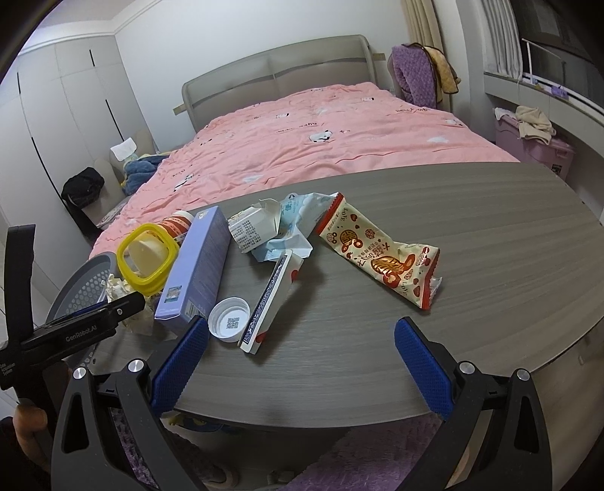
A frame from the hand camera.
Give the depth of the spot at pixel <343, 119> relative to the camera.
(1) 0.89 m (2) 0.52 m
(1)
Give the depth of the spot at pixel <234, 175> relative to the camera.
(1) 1.12 m (2) 0.43 m (3) 1.82 m (4) 0.69 m
(4)
Give the depth of the spot at pixel <331, 71> relative to the camera.
(1) 10.26 m (2) 1.63 m (3) 5.55 m (4) 3.00 m
(2)
Give the depth of the spot at pixel <377, 63> relative to the camera.
(1) 1.59 m (2) 0.82 m (3) 0.42 m
(1)
Give the depth of the spot at pixel <311, 108> relative to the camera.
(1) 1.32 m (2) 2.32 m
(1)
Give the depth of the spot at pixel <413, 317> relative to the camera.
(1) 0.32 m (2) 0.15 m
(2)
In three-dimensional space, how far apart are the spot at pixel <413, 317> and the spot at pixel <377, 63>?
(1) 12.39 m (2) 4.21 m (3) 7.22 m (4) 2.45 m
(4)
